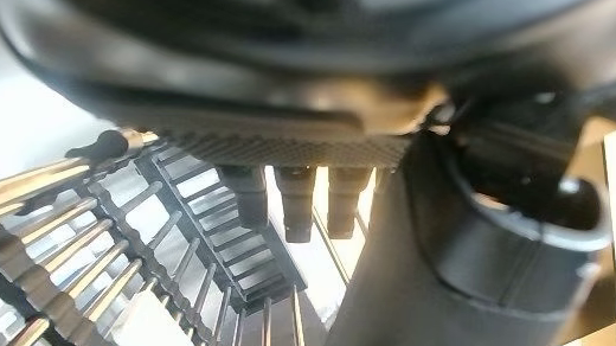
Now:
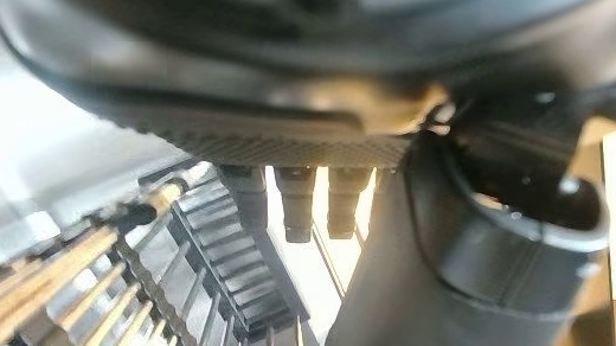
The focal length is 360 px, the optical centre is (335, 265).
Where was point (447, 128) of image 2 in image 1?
on the gripper
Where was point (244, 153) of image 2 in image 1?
on the gripper
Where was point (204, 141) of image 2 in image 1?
on the gripper
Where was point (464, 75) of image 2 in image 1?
on the gripper
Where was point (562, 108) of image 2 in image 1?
on the gripper
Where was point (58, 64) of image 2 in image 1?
on the gripper
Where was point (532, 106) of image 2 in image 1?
on the gripper
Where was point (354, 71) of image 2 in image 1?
on the gripper
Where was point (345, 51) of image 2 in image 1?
on the gripper
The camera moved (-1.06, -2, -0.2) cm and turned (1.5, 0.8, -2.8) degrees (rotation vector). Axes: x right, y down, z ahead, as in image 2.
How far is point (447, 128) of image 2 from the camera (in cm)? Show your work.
Same point in image 1: it moves with the camera, so can't triangulate
Estimated depth ≈ 5.6 cm
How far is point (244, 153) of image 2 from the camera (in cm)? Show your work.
Same point in image 1: it moves with the camera, so can't triangulate
Estimated depth ≈ 7.8 cm
